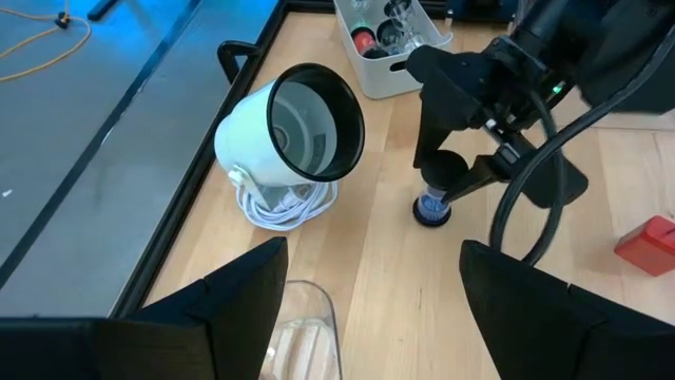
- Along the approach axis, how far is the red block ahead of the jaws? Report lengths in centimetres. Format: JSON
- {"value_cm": 21.0}
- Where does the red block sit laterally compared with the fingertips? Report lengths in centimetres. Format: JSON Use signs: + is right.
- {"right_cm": 30.1}
